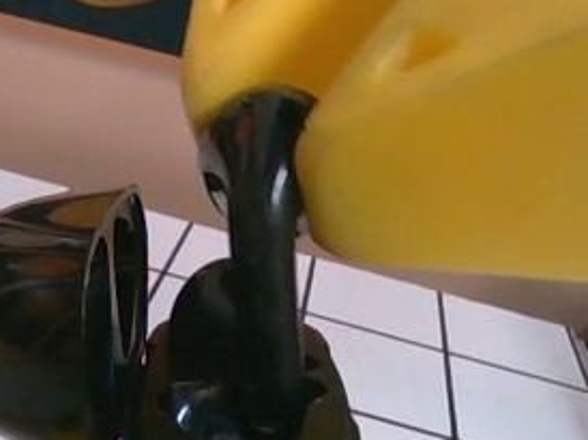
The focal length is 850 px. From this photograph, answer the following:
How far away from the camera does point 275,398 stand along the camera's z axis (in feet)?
0.23

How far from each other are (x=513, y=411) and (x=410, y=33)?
1.644ft

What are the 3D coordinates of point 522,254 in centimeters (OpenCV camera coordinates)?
(2.1, 0.3, 8.1)

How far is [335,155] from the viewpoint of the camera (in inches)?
2.98

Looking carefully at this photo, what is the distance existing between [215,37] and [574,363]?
1.916 ft

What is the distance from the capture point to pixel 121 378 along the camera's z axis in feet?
0.24

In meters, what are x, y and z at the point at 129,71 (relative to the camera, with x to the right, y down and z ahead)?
(-0.137, -0.123, 0.703)

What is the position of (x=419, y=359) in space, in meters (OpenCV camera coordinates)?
(0.082, 0.093, 0.570)

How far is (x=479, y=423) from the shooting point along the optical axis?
51.9 cm

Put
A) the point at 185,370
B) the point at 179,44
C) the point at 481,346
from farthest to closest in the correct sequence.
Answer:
the point at 179,44, the point at 481,346, the point at 185,370

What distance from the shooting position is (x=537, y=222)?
3.11 inches

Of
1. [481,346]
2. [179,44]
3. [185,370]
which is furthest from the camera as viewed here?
[179,44]

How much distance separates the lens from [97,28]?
0.69 m

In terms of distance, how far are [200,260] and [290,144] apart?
1.784 ft

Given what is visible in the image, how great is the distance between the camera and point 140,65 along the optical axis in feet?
2.30

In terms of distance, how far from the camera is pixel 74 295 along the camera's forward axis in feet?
0.22

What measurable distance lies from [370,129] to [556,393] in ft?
1.78

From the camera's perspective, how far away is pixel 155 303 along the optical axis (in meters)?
0.55

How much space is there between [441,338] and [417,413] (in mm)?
103

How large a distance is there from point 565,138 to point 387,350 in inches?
19.88

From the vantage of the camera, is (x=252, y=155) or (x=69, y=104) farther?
(x=69, y=104)
